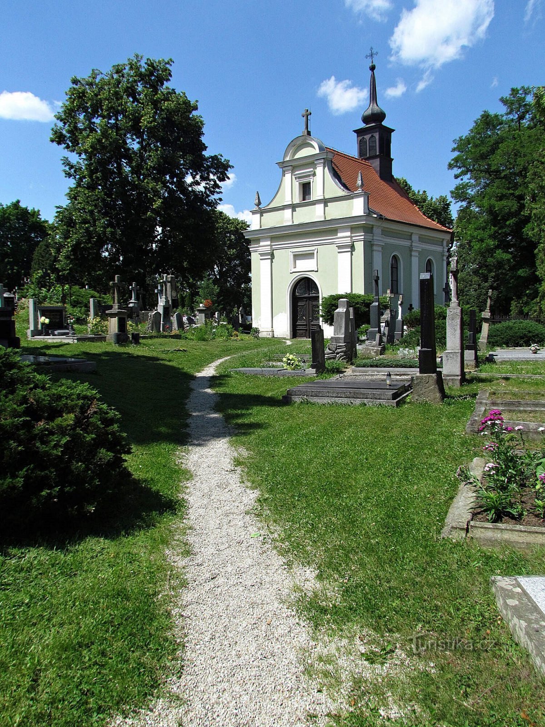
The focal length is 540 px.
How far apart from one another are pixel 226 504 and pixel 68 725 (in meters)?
2.78

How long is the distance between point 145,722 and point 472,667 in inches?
64.1

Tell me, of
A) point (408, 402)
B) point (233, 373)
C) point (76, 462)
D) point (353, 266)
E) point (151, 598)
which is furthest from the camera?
point (353, 266)

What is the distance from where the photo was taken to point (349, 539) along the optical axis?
4.26 metres

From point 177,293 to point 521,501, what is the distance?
38844 mm

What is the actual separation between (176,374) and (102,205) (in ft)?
56.9

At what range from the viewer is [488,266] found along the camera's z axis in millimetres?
37750

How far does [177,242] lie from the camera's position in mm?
28797

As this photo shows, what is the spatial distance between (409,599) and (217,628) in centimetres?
120

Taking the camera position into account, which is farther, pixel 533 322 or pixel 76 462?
pixel 533 322

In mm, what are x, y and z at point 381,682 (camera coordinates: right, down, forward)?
(548, 1599, 2717)

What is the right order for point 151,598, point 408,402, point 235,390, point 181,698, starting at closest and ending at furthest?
1. point 181,698
2. point 151,598
3. point 408,402
4. point 235,390

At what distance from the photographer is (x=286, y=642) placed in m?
3.08

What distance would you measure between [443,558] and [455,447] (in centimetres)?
284

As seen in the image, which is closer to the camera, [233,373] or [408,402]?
[408,402]

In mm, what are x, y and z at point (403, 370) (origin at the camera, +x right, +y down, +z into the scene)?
(3186, 171, 13117)

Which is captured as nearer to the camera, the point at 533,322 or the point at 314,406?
the point at 314,406

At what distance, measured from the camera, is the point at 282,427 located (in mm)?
8133

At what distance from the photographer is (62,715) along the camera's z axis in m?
2.52

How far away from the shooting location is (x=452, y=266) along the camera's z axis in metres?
13.1

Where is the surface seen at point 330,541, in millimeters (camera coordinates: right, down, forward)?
(458, 1398, 4246)

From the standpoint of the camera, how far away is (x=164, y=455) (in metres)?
6.69

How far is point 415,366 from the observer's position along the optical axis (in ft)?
43.1
